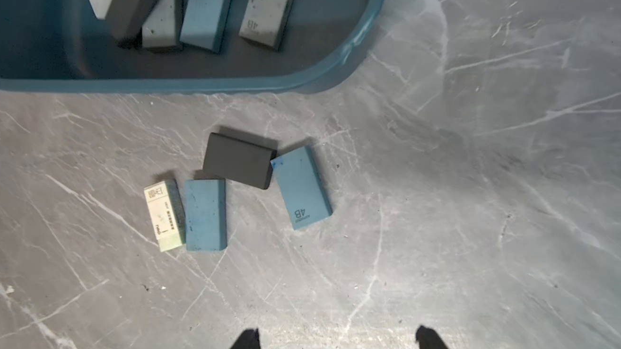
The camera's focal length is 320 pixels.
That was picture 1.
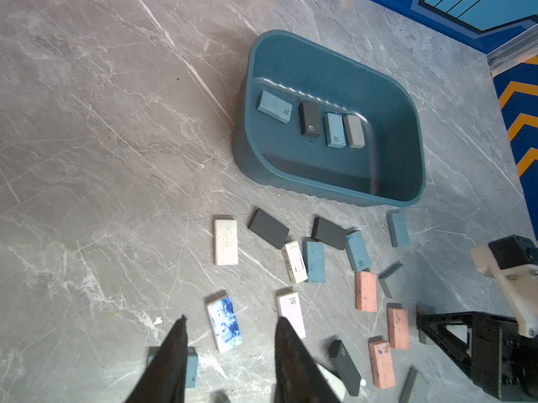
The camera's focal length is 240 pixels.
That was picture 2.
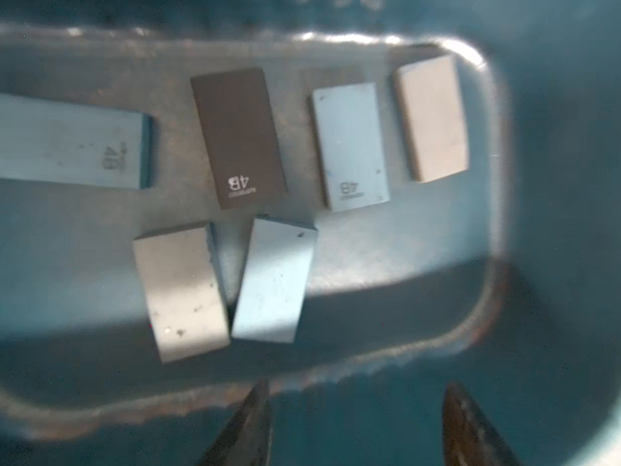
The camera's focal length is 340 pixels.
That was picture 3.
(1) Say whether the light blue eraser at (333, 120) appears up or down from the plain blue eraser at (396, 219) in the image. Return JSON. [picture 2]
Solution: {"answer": "up"}
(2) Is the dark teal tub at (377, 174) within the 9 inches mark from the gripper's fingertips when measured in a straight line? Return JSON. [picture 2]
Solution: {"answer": false}
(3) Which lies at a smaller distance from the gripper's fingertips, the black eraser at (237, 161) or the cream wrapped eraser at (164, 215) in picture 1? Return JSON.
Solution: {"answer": "black eraser"}
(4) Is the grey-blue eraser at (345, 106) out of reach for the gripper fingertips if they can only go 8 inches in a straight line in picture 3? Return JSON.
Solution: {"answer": false}
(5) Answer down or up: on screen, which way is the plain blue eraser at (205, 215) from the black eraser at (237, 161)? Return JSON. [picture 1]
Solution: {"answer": "down"}
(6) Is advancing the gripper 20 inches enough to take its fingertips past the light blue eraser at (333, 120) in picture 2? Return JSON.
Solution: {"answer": true}
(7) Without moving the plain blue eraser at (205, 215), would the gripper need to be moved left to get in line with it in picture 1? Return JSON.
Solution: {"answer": true}
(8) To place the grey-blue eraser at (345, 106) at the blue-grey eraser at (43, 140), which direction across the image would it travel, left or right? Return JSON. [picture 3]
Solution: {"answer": "left"}
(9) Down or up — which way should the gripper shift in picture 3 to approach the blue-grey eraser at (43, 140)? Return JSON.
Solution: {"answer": "up"}
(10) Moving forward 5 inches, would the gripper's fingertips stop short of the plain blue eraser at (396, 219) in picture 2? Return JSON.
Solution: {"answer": true}
